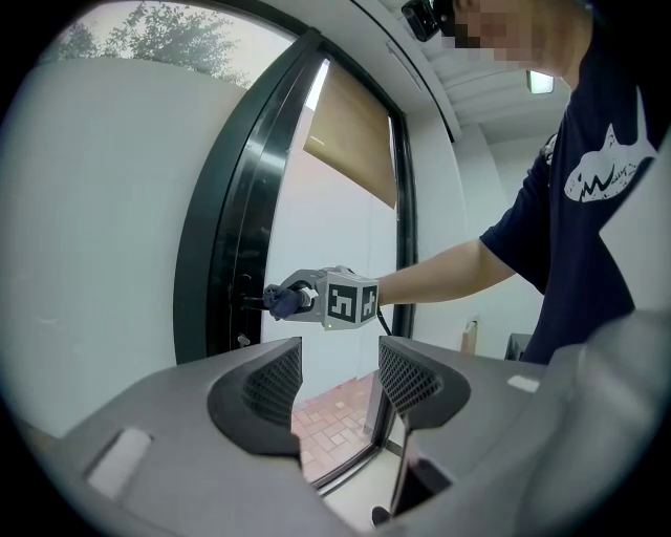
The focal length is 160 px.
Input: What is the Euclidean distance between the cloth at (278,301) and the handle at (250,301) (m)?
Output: 0.08 metres.
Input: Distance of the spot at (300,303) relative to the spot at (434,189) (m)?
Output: 0.96 metres.
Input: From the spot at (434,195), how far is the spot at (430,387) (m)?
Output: 1.02 metres.
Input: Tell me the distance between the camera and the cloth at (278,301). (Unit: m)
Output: 0.28 metres.
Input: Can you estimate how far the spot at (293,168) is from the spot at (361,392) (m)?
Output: 1.04 metres.
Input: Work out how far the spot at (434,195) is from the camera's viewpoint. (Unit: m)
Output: 0.79 metres.
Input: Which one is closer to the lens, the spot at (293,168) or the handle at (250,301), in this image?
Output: The handle at (250,301).
